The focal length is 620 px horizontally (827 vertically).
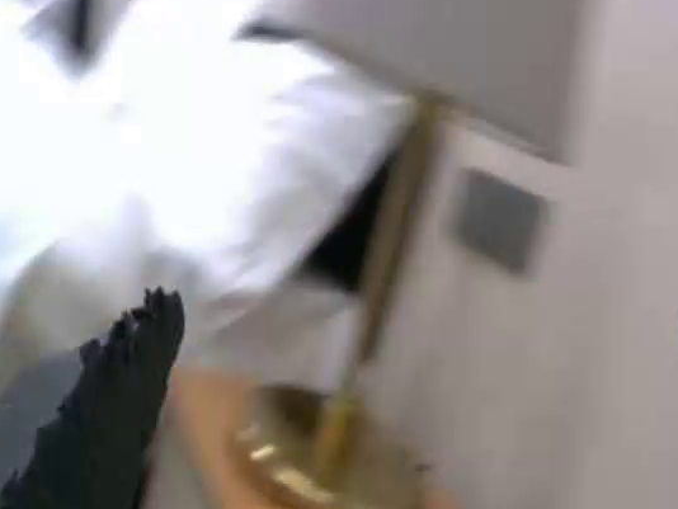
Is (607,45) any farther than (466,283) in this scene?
No

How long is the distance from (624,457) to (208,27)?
1256 mm

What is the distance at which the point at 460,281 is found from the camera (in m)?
0.98

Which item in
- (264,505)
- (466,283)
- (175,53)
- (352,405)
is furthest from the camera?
(175,53)

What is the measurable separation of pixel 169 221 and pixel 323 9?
43.5cm

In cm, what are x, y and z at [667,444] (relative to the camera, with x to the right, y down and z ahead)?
(36.7, 15.9, 65.3)

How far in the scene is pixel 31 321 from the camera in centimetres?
67.1

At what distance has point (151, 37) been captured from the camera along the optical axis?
170.3 centimetres

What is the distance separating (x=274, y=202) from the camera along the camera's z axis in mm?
986

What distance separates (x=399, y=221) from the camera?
716 millimetres

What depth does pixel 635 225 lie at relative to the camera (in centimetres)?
73.8

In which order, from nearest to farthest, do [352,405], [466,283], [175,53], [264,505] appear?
1. [264,505]
2. [352,405]
3. [466,283]
4. [175,53]

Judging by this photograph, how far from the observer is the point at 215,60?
120.4 cm

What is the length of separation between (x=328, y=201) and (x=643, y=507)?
22.79 inches

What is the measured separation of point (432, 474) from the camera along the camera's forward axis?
3.099ft

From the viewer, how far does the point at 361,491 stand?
2.215 feet

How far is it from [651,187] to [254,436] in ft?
1.72

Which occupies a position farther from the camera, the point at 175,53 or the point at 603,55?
the point at 175,53

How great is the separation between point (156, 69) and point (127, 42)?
257 mm

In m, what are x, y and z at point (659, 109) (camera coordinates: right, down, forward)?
(0.393, -0.133, 0.739)

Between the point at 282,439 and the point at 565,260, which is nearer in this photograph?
the point at 282,439

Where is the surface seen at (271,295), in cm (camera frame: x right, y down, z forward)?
(-10.4, 4.9, 97.7)

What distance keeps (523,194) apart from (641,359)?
0.876 ft
